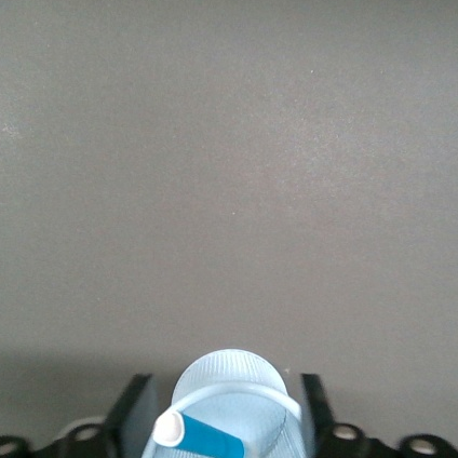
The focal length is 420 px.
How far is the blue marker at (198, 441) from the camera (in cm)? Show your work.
True span ≈ 1.3 cm
Endpoints: (196, 453), (203, 424)
Apparent span = √((203 - 196)² + (453 - 424)²) = 30 px
Distance from the camera = focal length × true span / apparent span = 420 × 1.3 / 30 = 18.2 cm
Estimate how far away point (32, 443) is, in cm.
28.0
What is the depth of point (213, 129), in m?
0.292
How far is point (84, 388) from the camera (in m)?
0.283
